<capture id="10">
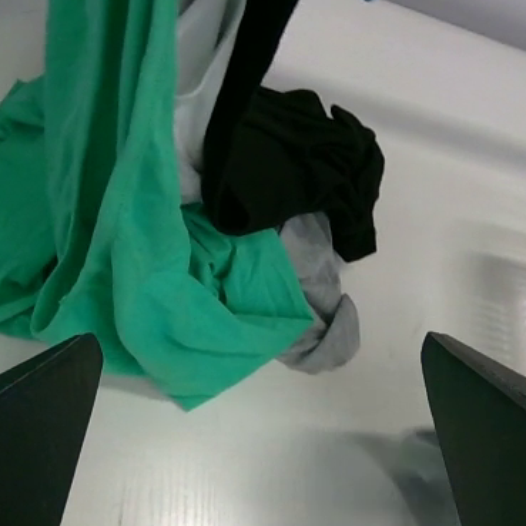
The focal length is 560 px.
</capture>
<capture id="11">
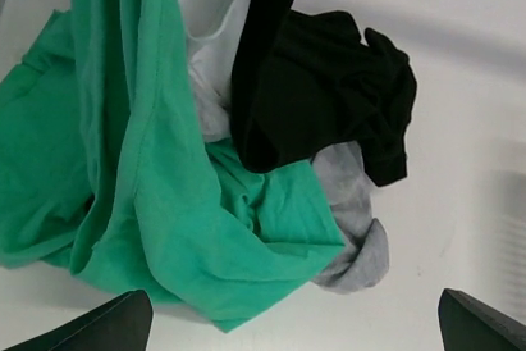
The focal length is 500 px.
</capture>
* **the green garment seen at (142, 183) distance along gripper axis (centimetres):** 8.3
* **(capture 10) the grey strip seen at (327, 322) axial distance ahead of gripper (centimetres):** 17.8
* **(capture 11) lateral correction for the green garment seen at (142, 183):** left
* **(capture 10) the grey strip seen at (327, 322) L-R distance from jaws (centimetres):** right by 5.1
